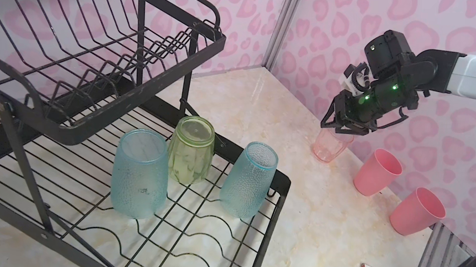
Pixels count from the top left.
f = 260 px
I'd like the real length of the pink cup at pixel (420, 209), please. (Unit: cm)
12.1 centimeters.
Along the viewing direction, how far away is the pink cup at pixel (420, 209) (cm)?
57.8 centimeters.
